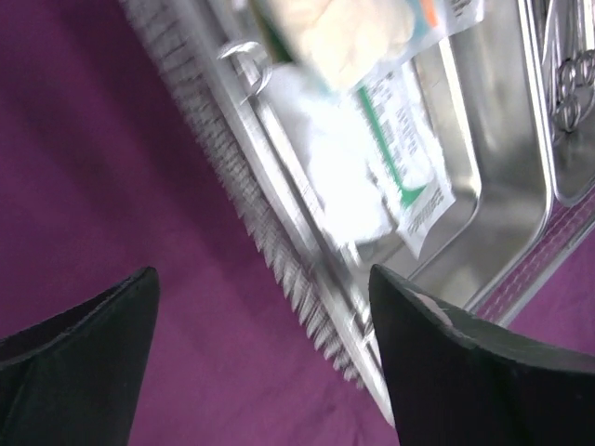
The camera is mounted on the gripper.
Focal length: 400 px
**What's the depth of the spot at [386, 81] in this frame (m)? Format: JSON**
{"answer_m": 0.214}

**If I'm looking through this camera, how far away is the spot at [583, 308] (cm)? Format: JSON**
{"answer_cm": 44.0}

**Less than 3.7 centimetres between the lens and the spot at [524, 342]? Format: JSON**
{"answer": false}

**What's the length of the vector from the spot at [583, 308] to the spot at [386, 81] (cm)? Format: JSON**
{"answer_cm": 37.6}

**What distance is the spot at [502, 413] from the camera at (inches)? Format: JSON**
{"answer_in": 2.6}

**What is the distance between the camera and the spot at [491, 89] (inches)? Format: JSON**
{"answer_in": 9.7}

